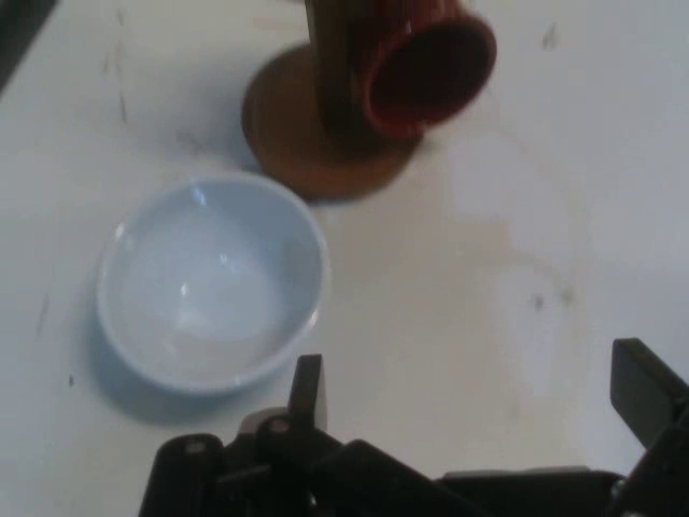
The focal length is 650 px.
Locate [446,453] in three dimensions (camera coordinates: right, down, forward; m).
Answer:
(0.065, 0.128, 0.425)

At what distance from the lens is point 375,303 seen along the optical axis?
1.544ft

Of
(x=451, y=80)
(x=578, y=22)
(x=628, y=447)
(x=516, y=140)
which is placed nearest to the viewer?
(x=628, y=447)

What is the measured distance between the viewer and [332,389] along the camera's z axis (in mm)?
443

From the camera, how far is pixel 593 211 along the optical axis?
1.644 ft

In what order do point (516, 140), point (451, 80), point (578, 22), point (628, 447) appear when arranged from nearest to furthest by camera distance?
point (628, 447)
point (451, 80)
point (516, 140)
point (578, 22)

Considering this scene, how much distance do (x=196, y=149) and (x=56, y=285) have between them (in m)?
0.151

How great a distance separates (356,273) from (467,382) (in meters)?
0.112

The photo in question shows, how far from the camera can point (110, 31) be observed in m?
0.586

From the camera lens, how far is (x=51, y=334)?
1.524 ft

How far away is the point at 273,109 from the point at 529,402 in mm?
292

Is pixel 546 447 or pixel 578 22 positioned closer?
pixel 546 447

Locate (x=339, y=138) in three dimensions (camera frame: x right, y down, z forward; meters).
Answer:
(-0.005, -0.094, 0.514)

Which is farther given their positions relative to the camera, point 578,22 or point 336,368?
point 578,22

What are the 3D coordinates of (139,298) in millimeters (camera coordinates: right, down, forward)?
(-137, 28, 435)

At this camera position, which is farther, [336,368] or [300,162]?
[300,162]

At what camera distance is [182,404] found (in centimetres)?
44.1

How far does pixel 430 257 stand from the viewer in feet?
1.594

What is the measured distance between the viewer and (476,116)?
54.1cm

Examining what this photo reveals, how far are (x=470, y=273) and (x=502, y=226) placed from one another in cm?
4.7

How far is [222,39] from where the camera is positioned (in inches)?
22.90

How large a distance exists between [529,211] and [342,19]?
202mm

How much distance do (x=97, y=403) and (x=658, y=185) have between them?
1.453ft
